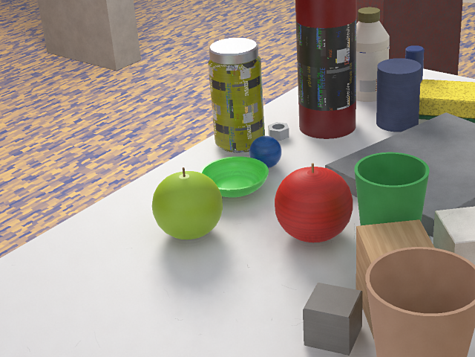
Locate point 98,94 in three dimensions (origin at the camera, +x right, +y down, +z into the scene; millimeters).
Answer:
(-592, -358, 3457)

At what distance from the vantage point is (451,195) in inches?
34.39

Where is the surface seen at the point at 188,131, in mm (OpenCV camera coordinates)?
(-187, -178, 3072)

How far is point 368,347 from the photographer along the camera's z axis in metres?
0.702

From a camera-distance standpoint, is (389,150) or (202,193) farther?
(389,150)

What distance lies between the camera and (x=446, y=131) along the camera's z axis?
1.009 m

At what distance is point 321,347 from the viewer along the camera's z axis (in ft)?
2.301

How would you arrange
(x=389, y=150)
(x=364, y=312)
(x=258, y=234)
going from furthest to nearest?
(x=389, y=150), (x=258, y=234), (x=364, y=312)

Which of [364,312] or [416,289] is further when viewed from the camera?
[364,312]

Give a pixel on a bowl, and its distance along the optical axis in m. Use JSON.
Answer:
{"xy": [237, 175], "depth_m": 0.980}

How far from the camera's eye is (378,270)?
63.9 cm

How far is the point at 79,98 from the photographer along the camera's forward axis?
3.428m

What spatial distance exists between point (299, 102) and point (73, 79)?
2702mm

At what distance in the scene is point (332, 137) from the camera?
3.482ft

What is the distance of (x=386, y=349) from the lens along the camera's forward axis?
2.022 ft

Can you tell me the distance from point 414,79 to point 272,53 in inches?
108.19

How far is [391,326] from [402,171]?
0.230 metres

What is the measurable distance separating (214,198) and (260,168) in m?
0.135

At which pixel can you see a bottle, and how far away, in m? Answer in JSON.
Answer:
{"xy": [369, 52], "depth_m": 1.122}
